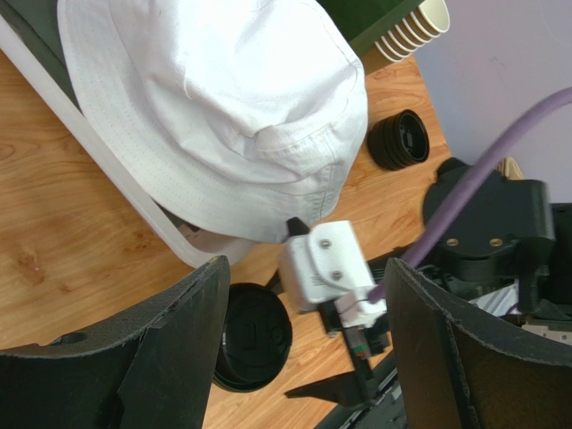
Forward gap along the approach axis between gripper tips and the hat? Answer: 0.152 metres
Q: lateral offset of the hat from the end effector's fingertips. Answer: Left 0.059 metres
